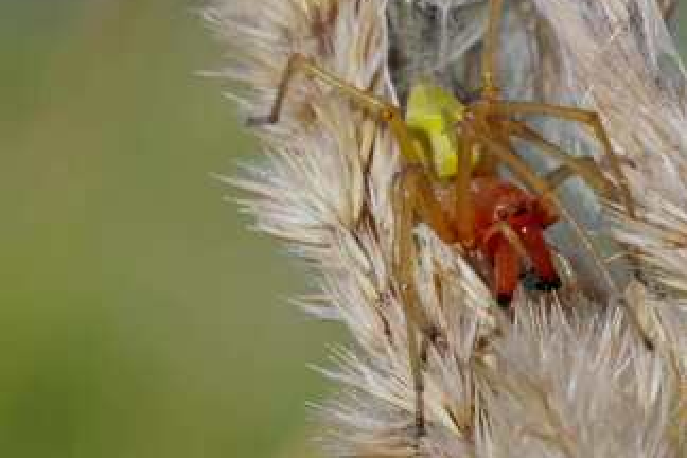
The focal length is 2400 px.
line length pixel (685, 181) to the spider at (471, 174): 3.3 cm
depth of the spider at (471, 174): 13.4 cm
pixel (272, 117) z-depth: 11.3 cm
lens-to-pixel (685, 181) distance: 10.3 cm
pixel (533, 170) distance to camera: 13.1 cm
